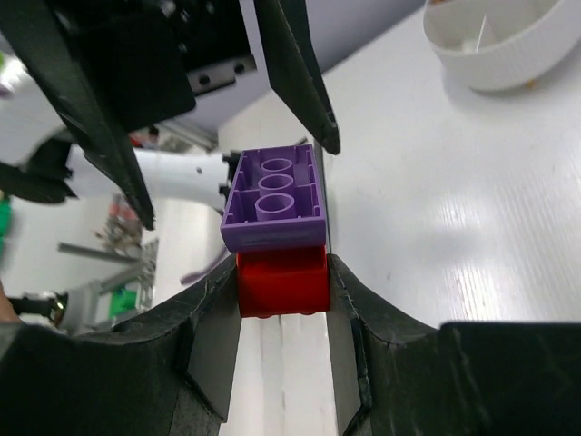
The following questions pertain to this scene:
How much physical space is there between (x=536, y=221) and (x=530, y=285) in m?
0.064

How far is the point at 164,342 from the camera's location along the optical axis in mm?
63

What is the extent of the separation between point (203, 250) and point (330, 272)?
0.667m

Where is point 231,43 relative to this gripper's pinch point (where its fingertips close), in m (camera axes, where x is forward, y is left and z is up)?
(0.036, 0.029, 0.109)

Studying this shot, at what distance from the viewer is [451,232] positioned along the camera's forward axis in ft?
1.335

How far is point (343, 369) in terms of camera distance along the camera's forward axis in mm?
81

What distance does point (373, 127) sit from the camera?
20.94 inches

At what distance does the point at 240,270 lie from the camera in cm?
12.5

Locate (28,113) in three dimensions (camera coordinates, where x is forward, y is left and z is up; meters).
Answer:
(0.312, 0.238, 0.091)

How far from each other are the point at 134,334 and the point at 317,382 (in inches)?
17.61

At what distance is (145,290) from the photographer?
86.9cm

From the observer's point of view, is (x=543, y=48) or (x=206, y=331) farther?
(x=543, y=48)

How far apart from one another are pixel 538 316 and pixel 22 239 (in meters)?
2.343

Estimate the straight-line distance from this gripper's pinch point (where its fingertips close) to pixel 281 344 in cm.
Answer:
42.0

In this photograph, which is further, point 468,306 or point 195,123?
point 195,123

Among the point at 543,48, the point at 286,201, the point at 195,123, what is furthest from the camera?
the point at 195,123

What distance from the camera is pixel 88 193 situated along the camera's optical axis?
1.482 ft

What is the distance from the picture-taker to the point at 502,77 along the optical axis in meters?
0.369

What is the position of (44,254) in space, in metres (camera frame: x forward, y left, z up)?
(1.954, 1.396, -0.212)

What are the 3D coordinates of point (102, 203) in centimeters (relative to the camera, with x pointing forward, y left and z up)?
(223.5, 122.9, 8.4)

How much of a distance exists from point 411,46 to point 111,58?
48.2 centimetres

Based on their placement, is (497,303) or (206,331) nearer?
(206,331)

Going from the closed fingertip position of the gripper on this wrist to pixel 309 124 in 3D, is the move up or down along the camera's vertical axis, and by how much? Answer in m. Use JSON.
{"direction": "up", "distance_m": 0.058}

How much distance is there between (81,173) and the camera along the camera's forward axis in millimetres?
429

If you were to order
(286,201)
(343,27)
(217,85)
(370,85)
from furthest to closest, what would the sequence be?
(343,27)
(370,85)
(217,85)
(286,201)

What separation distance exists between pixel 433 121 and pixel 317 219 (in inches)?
16.46

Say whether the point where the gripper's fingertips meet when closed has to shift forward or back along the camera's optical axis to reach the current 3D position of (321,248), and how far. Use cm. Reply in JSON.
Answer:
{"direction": "back", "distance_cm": 2.8}
